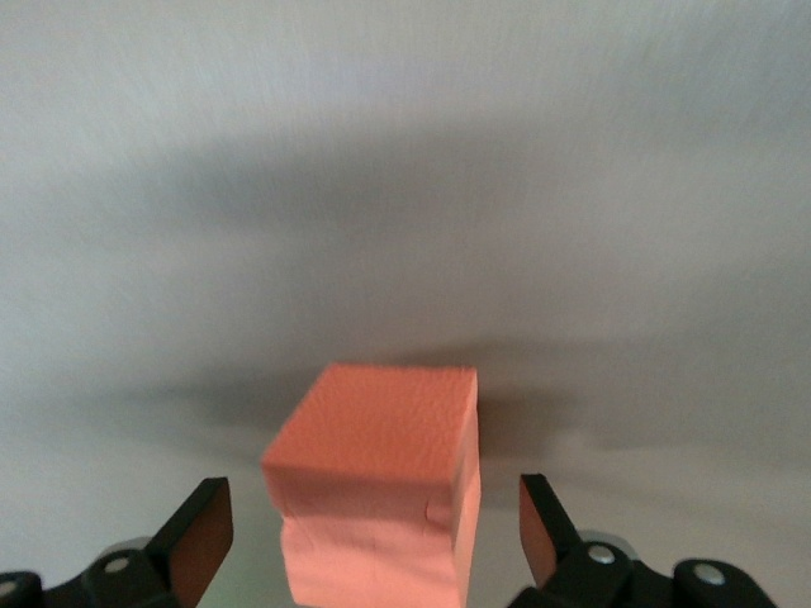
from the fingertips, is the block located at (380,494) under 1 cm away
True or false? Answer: False
